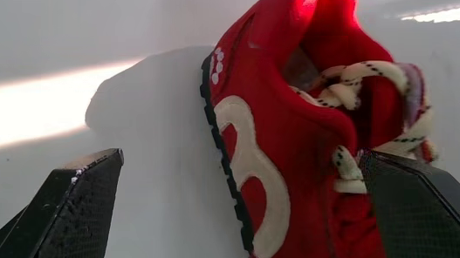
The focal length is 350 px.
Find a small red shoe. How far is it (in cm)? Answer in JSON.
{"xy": [291, 209], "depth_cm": 11.4}
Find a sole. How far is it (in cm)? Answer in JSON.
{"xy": [240, 207], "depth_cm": 13.8}
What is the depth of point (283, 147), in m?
0.111
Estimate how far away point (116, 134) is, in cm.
14.0
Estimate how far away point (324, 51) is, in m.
0.136
